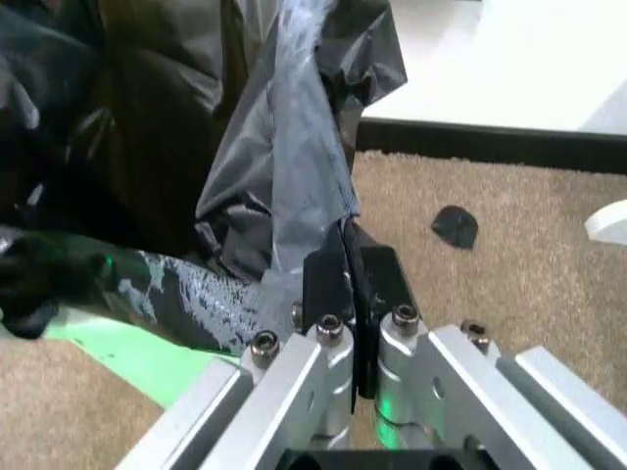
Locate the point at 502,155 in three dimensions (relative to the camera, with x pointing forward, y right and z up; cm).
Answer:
(53.0, 32.3, 10.2)

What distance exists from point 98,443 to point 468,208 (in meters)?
0.555

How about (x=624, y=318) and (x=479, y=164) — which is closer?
(x=624, y=318)

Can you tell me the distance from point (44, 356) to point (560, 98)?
780 millimetres

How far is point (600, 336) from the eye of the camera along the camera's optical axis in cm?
38.8

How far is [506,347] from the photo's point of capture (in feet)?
1.282

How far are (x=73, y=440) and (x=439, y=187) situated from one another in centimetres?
56.7

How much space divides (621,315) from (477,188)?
0.707 ft

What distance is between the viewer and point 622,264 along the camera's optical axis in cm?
43.1

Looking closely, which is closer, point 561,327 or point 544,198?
point 561,327

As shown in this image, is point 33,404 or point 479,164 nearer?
point 33,404

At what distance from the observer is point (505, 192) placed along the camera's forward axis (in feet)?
1.666

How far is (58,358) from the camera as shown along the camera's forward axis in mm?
424

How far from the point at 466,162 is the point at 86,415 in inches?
24.49

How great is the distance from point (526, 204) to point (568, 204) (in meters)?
0.062

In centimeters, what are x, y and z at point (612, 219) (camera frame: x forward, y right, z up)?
(43.4, 41.8, 1.7)

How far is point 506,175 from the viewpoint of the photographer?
1.718 ft

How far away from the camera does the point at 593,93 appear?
0.453 meters

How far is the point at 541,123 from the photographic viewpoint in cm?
49.3

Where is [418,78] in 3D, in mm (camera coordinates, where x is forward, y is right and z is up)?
(486, 167, 181)

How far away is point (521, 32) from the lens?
16.68 inches
